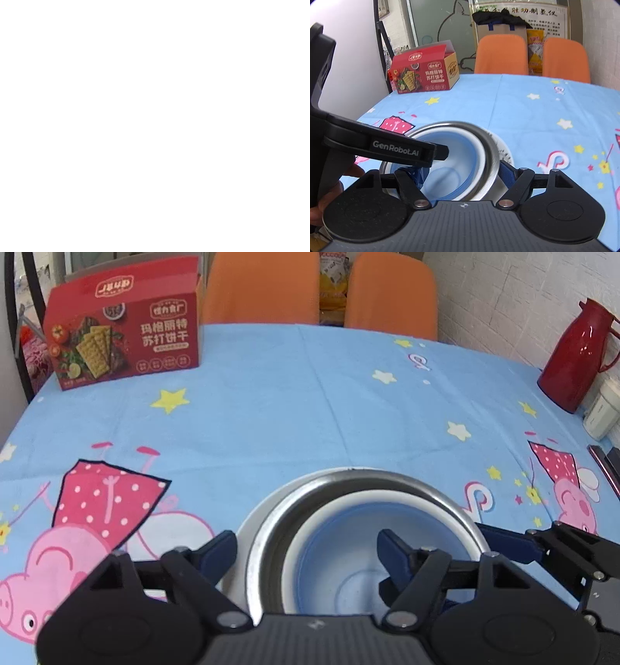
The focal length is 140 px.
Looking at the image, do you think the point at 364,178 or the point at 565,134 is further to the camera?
the point at 565,134

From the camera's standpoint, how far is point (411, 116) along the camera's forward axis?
0.366 meters

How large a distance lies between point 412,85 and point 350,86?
352 millimetres

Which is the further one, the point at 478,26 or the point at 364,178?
the point at 478,26

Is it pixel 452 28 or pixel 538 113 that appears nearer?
pixel 538 113

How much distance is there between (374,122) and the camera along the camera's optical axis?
37.7cm

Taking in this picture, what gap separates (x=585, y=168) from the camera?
0.168m

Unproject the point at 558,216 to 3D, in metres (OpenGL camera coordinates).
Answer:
(0.037, -0.036, -0.041)

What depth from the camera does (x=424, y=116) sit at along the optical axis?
1.175 feet

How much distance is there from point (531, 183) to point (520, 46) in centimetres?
92.9

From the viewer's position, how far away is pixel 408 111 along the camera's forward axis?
0.394m

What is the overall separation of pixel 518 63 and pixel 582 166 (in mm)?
796

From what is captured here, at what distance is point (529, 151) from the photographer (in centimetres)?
22.4

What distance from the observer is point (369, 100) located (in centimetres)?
64.3

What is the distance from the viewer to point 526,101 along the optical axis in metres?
0.351

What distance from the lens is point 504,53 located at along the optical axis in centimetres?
83.0

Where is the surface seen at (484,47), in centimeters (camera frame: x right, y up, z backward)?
(12.7, 53.6, -87.6)

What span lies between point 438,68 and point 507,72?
0.585m

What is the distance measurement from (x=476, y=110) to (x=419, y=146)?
265 mm

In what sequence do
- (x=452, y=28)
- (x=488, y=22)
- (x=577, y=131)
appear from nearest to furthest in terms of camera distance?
(x=577, y=131) < (x=488, y=22) < (x=452, y=28)

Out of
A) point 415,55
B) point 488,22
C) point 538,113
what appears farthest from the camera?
point 488,22

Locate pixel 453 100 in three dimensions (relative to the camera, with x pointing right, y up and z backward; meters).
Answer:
(-0.033, 0.074, -0.406)

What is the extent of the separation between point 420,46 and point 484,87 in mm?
293
